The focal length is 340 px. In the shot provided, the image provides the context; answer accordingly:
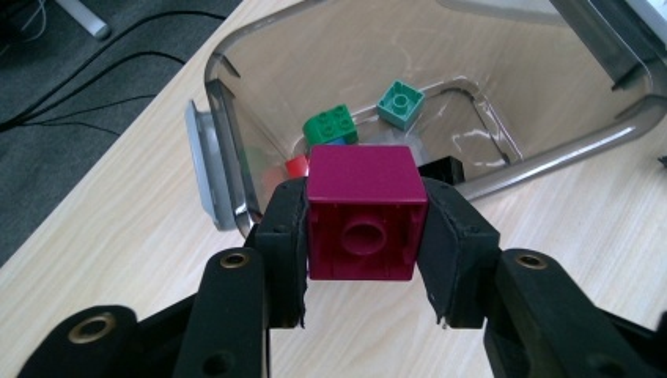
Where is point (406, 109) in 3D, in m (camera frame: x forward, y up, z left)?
(0.314, 0.073, -0.067)

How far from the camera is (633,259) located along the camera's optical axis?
0.857ft

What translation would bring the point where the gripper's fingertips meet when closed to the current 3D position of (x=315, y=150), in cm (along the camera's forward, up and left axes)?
(0.0, 2.0, 1.5)

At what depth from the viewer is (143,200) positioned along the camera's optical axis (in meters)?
0.35

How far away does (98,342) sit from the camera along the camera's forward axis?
5.3cm

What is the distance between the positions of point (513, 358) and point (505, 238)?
0.789 ft

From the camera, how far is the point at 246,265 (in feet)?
0.23

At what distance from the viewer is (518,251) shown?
7.4 centimetres

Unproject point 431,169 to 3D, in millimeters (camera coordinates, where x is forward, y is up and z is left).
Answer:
(281, 16, -81)

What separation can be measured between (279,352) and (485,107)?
0.29 m

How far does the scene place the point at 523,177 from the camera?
16.8 cm

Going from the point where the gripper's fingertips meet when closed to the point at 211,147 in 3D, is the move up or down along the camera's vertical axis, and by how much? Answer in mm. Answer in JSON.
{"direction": "up", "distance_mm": 34}

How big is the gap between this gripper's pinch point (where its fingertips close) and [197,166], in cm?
13.4

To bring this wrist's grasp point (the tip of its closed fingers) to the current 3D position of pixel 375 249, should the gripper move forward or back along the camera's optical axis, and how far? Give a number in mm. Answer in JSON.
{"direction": "back", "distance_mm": 18}

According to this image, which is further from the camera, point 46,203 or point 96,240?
point 46,203

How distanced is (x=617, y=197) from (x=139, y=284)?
429 mm

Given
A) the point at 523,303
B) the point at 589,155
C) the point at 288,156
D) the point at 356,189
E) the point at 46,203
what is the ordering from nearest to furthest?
1. the point at 523,303
2. the point at 356,189
3. the point at 589,155
4. the point at 288,156
5. the point at 46,203

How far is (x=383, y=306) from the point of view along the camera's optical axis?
28.1 centimetres

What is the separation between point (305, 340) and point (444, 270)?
231 millimetres

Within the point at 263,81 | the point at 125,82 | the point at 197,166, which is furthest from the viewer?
the point at 125,82

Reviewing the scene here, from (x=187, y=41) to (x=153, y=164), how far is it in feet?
3.70

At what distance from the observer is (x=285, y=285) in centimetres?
7.9

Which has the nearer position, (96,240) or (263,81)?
(263,81)

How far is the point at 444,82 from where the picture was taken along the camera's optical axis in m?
0.33

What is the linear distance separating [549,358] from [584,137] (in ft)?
0.52

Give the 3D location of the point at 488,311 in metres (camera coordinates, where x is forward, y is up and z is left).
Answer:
(0.077, -0.028, -0.035)
